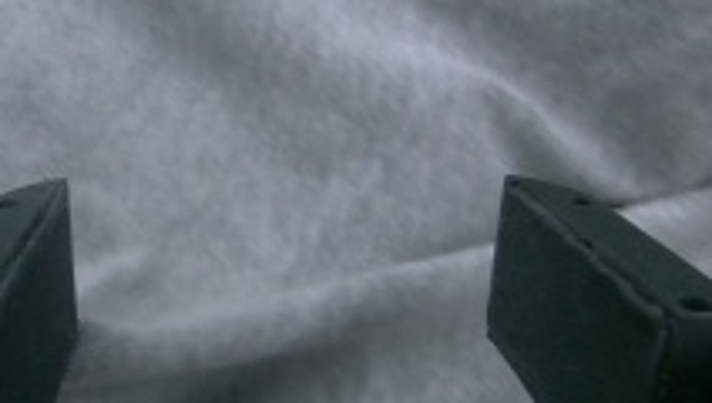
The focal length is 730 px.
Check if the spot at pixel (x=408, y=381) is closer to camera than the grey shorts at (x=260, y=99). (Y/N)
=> Y.
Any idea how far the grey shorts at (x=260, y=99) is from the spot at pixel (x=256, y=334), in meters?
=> Roughly 0.06 m.
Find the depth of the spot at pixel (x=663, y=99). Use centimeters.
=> It's roughly 18 cm from the lens.
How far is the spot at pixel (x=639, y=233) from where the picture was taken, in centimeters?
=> About 9 cm.
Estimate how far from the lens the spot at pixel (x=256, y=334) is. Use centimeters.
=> About 12 cm.
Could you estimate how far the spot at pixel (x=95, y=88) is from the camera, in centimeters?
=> Somewhere near 15 cm.
